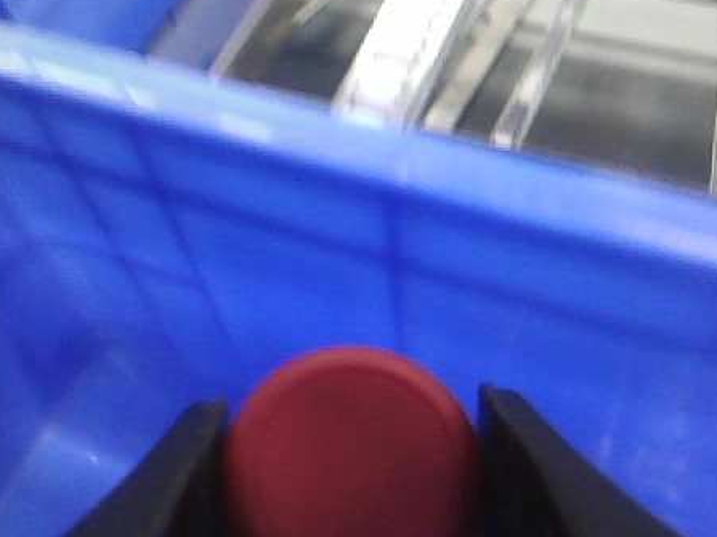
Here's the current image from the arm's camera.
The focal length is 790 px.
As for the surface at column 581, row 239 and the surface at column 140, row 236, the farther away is the surface at column 140, row 236.
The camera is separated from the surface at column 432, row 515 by 10.8 centimeters.
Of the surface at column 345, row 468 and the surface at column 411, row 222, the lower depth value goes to the surface at column 345, row 468.
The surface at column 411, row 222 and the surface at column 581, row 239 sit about 3.6 centimeters from each other.
